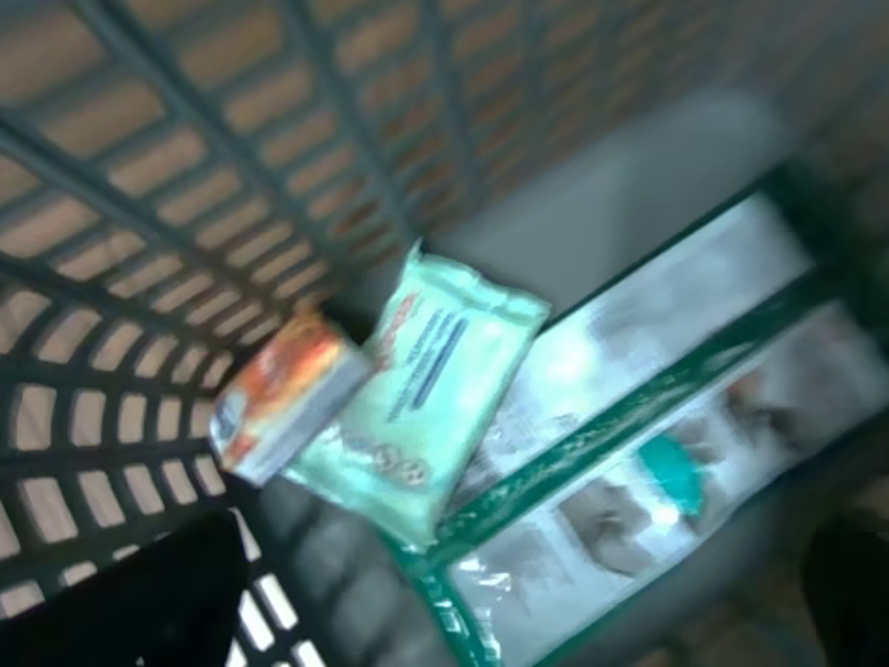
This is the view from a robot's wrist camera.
Is the gripper going to be short of the packet at (306,373) even after moving 100 millimetres in the direction it points?
Yep
Is the gripper going to be short of the pale mint pouch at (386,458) even after moving 100 millimetres in the direction it points?
Yep
Should the end effector go left or right so it's aligned with the packet at (306,373)?
Left
Looking at the image, is the pale mint pouch situated on the gripper's left or right?
Left
